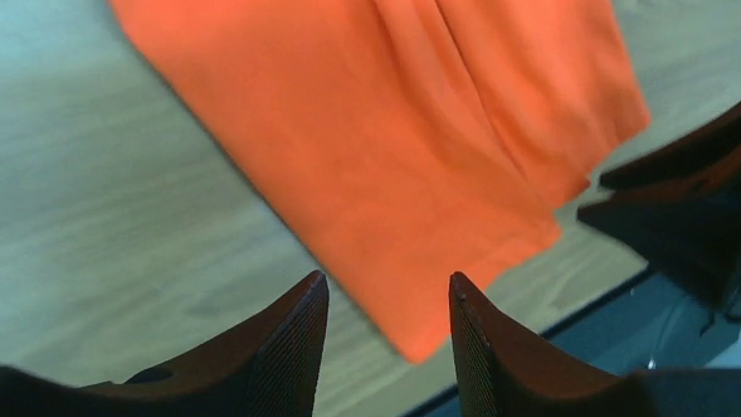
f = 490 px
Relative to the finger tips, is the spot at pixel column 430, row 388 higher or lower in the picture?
Lower
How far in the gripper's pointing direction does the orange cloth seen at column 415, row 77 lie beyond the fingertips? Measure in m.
0.105 metres
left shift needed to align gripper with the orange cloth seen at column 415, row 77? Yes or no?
No
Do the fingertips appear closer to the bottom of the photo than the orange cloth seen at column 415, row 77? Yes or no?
Yes
